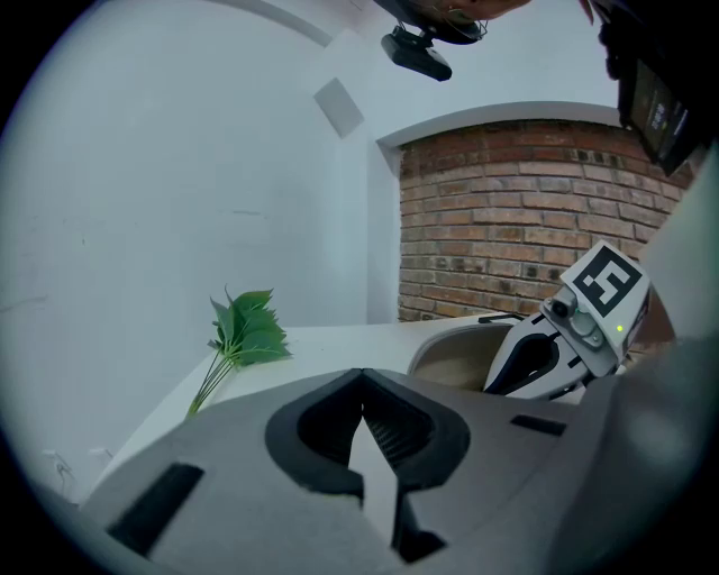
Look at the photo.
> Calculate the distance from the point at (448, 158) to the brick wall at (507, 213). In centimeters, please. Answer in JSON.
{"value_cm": 31.4}
